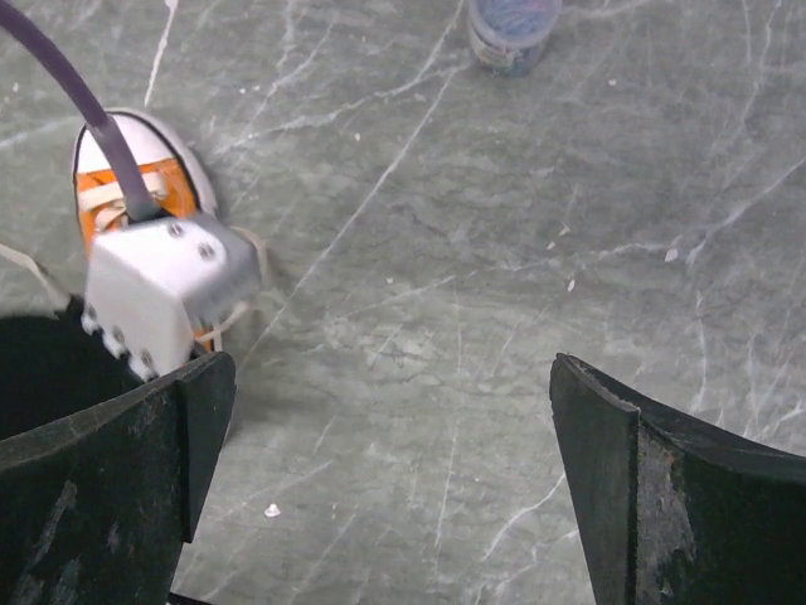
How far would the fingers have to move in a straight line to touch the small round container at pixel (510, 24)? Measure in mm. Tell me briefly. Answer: Something like 295mm.
